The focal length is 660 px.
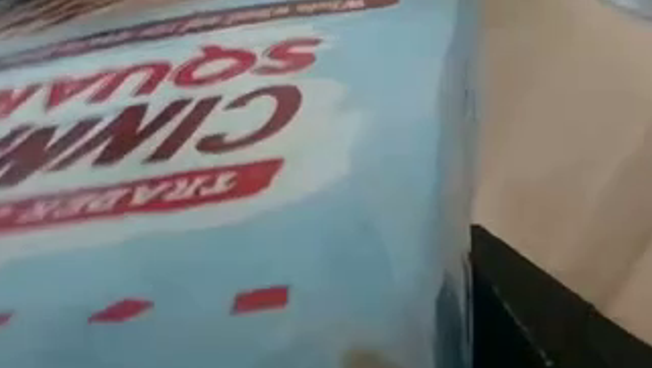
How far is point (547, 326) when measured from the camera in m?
0.069

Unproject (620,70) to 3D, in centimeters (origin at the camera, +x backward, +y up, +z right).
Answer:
(-28.7, 5.2, 13.5)

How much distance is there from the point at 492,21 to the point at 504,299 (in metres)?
0.241

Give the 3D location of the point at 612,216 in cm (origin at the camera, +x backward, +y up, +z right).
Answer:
(-31.1, -1.6, 14.0)

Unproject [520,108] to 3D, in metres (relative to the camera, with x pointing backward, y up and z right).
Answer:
(-0.305, 0.036, 0.093)

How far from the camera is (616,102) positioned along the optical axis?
11.50 inches

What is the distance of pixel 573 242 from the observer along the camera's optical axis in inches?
12.63

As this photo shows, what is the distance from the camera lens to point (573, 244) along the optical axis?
1.054 feet

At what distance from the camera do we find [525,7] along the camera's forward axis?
0.945ft

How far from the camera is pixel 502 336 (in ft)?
0.243

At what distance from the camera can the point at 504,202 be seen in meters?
0.323

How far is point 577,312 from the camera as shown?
2.87 inches

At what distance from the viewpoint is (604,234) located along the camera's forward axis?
31.6cm
